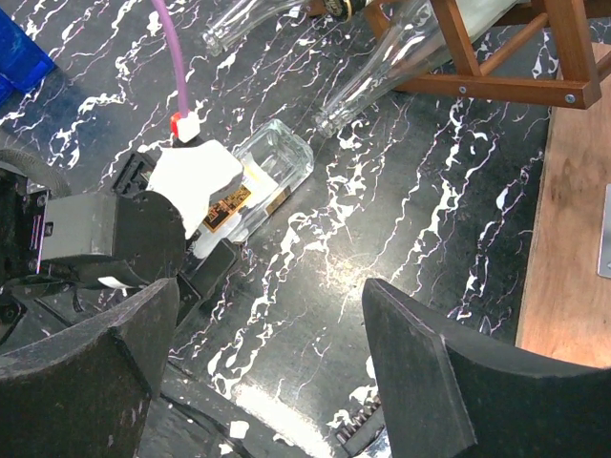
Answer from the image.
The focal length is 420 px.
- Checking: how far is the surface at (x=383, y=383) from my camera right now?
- 4.9 inches
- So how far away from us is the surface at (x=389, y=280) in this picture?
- 17.9 inches
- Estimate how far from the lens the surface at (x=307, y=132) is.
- 19.8 inches
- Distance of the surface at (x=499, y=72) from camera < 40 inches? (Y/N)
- Y
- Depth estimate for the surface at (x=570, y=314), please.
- 16.8 inches
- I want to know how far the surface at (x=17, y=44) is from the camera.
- 19.1 inches
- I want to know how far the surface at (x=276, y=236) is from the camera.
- 18.6 inches
